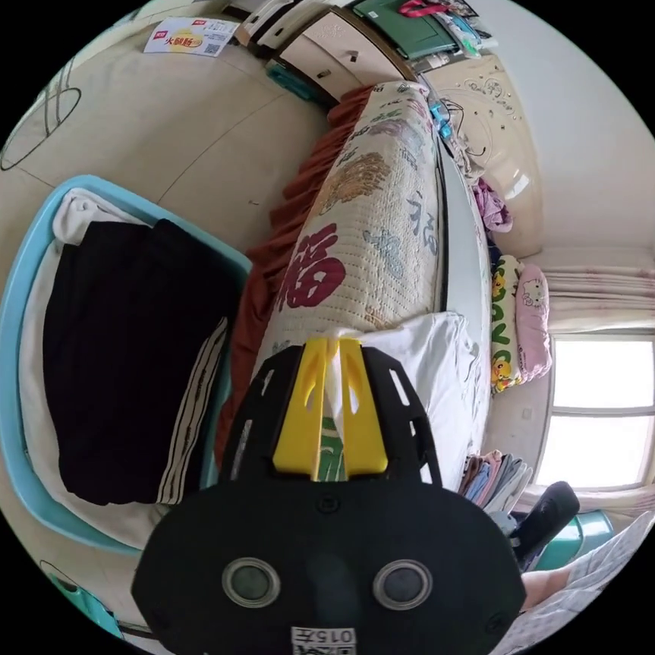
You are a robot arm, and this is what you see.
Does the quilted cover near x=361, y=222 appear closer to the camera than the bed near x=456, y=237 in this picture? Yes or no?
yes
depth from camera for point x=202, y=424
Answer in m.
0.258
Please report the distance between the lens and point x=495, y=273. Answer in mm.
1205
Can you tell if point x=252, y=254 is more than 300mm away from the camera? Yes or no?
yes
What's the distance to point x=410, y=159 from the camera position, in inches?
13.1
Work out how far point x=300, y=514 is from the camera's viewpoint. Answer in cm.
4.1
